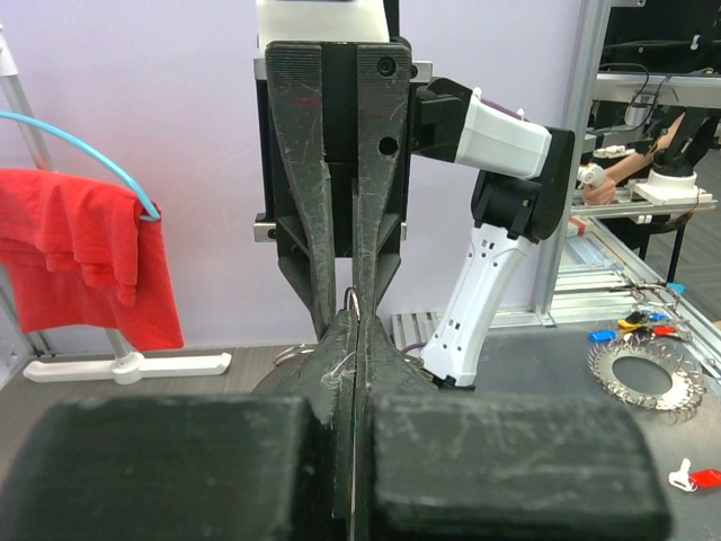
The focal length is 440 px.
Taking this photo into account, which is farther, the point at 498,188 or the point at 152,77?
the point at 152,77

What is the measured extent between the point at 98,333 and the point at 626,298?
3.475 ft

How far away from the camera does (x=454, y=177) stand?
74.7cm

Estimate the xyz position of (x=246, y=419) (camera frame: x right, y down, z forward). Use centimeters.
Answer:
(-0.9, 1.2, 3.5)

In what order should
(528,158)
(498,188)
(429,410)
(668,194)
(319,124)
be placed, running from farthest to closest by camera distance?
(668,194) → (498,188) → (528,158) → (319,124) → (429,410)

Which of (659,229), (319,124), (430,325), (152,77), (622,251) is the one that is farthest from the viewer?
(659,229)

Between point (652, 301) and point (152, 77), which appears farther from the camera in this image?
point (652, 301)

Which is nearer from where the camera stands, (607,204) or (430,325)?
(430,325)

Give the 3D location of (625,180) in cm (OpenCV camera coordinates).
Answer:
(78.0, -26.9, 128.7)

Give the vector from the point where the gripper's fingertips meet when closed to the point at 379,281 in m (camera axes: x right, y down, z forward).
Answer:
(0.011, -0.013, 0.056)

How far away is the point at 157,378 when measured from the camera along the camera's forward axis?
78.1 cm

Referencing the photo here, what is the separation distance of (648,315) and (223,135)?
0.829 meters

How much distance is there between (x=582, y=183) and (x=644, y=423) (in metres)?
0.774

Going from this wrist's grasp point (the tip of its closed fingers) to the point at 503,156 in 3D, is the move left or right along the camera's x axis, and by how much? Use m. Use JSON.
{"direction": "right", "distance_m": 0.138}

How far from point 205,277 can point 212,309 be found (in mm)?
72

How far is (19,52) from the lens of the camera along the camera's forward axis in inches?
24.60

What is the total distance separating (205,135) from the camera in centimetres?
69.5

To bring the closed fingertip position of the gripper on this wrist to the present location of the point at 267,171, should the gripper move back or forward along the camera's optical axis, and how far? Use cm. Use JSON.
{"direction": "forward", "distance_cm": 6.2}

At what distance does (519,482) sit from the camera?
0.104ft

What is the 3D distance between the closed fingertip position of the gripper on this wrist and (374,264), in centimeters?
2.7

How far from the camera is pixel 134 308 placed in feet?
2.043

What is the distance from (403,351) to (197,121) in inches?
20.14

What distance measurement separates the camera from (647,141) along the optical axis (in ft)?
3.920

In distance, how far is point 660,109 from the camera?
0.866 m

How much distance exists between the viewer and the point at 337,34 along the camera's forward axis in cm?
18.3

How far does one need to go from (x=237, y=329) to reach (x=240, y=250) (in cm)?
18.2

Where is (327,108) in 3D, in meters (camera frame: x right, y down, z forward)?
(-0.014, -0.068, 0.183)
